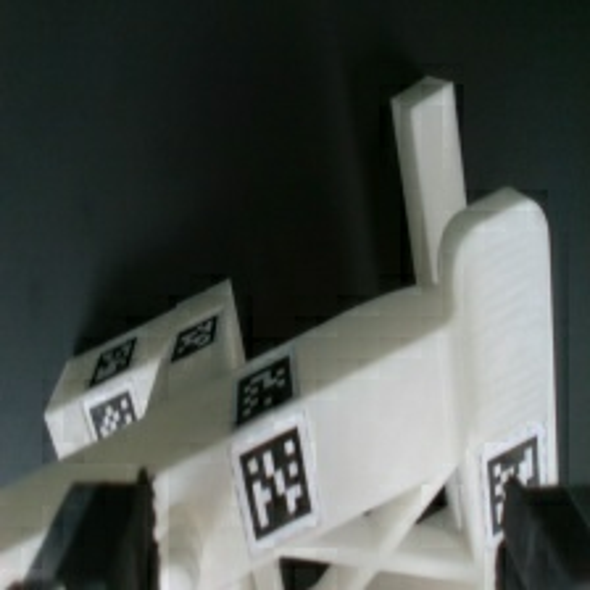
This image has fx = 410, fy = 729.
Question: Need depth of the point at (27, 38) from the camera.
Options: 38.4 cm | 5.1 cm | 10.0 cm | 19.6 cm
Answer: 19.6 cm

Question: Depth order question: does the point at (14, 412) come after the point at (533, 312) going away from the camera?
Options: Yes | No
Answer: Yes

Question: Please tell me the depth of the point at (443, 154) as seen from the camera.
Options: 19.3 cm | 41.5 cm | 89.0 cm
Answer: 19.3 cm

